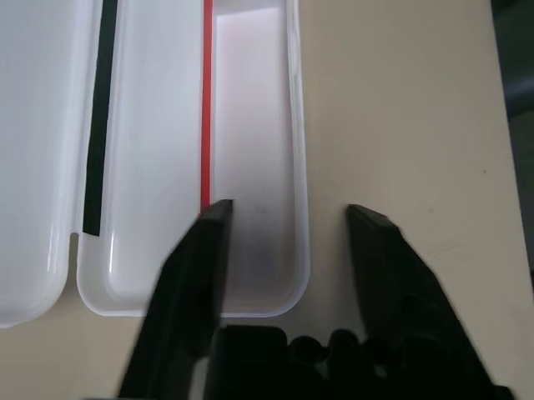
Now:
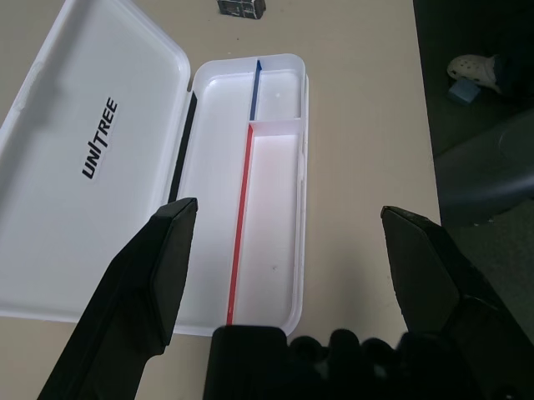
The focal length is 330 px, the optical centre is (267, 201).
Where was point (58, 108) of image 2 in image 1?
out of view
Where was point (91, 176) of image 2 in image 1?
out of view
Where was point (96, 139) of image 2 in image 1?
out of view
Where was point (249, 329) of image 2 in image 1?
on the gripper
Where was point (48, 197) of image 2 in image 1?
out of view
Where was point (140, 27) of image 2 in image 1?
out of view
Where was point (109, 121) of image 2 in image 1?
out of view
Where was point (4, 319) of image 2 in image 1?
out of view
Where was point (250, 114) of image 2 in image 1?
out of view
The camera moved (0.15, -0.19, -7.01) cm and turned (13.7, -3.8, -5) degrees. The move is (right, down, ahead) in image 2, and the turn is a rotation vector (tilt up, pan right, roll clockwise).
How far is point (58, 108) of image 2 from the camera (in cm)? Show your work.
Same point in image 1: out of view, so can't triangulate
Depth: about 17.0 cm
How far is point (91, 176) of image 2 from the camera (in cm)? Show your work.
Same point in image 1: out of view, so can't triangulate
Depth: about 17.9 cm
